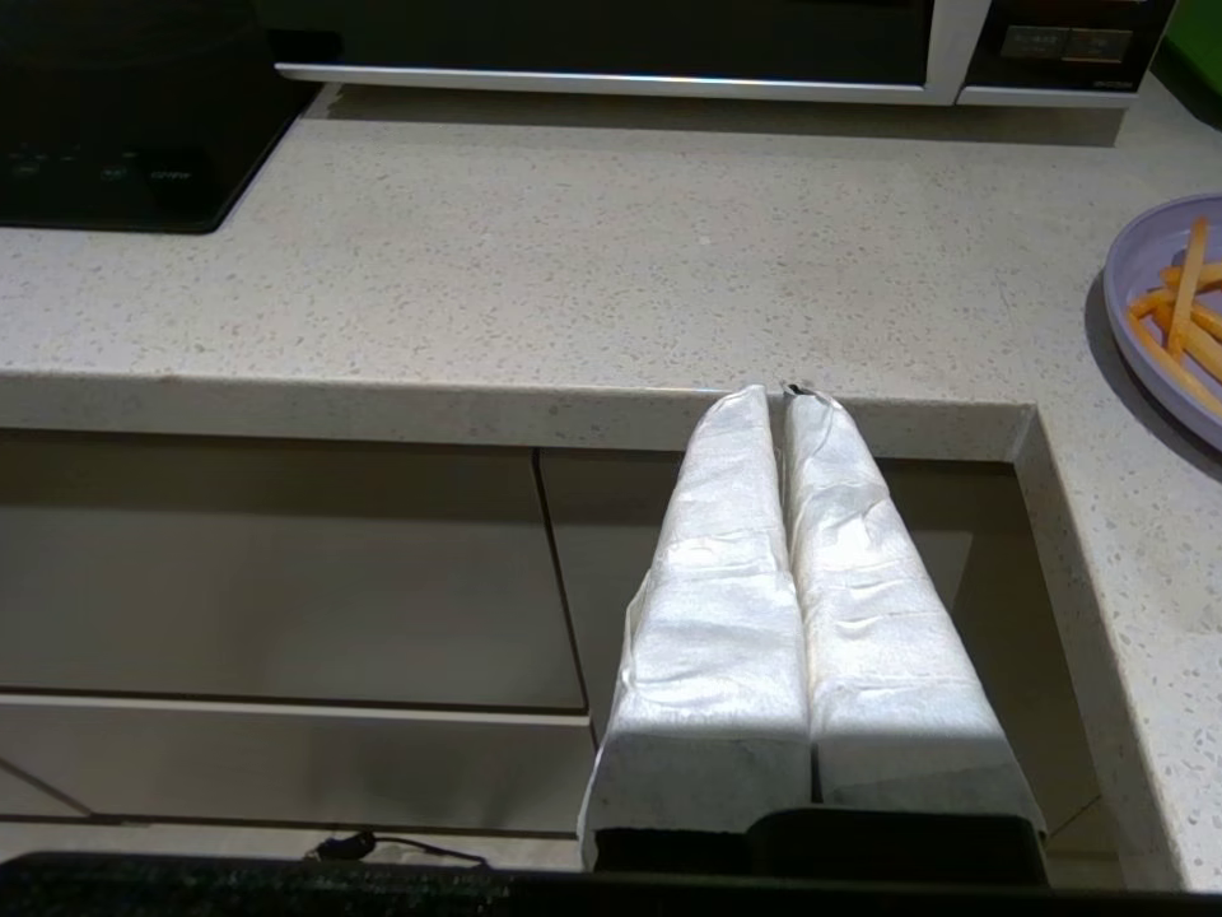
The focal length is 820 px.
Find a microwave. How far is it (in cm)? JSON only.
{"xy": [903, 52], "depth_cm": 44.0}
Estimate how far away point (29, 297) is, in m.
0.383
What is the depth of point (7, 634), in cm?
57.6
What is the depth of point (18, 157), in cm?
45.1
